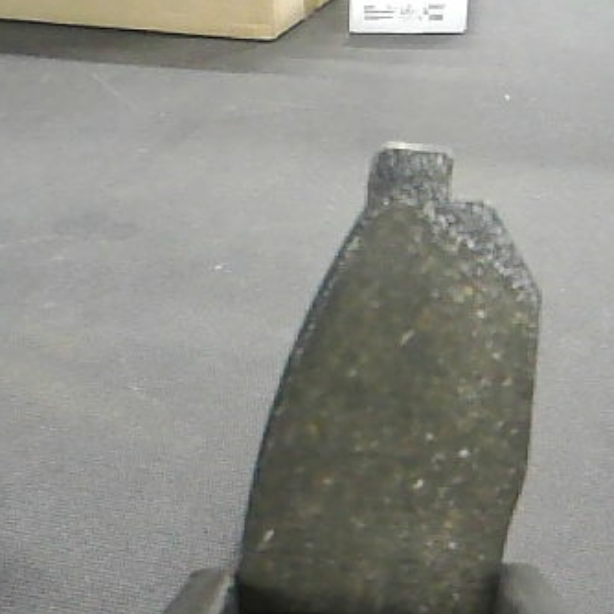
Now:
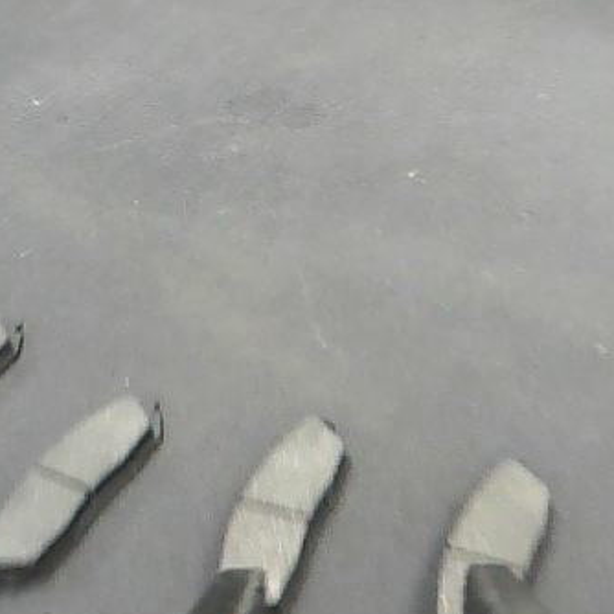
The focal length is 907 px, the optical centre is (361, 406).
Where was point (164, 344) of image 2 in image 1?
out of view
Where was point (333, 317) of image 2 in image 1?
[149, 376]
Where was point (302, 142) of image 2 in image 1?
[121, 250]
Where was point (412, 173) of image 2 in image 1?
[219, 267]
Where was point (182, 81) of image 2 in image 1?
[12, 212]
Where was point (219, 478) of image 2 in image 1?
[42, 507]
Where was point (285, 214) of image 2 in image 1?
[106, 303]
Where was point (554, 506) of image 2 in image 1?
hidden
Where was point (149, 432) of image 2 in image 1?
out of view
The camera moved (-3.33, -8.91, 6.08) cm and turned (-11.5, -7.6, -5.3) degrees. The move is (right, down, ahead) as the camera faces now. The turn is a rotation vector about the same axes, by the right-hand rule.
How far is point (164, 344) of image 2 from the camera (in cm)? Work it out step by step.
Match in image 1: out of view, so can't triangulate
Estimated depth ≈ 47.7 cm
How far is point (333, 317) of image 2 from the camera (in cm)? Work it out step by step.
Match in image 1: (149, 376)
Lens distortion: small
Corrected for the turn = (149, 376) rotated by (11.5, 7.6, 5.3) degrees = (281, 178)
Shift in y = 178 - 317 = -139 px
Pixels from centre = 178 - 406 = -228 px
Depth = (focal length × move down - pixels from centre × move ahead) / shift = (907 × (-8.91) - (-228) × 6.08) / (-139) = (-8081.37 - (-1386.24)) / (-139) = -6695.13 / (-139) = 48.2 cm
